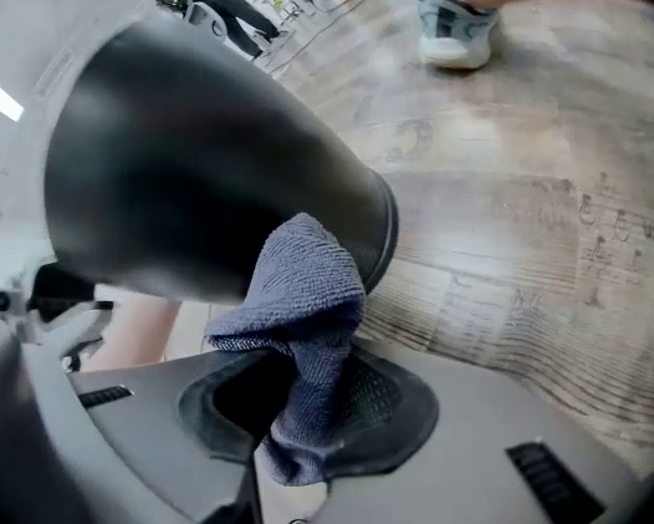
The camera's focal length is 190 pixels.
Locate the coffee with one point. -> Can't see any coffee
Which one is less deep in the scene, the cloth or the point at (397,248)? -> cloth
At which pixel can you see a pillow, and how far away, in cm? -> Not in this picture
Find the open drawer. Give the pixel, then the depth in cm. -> Not in view
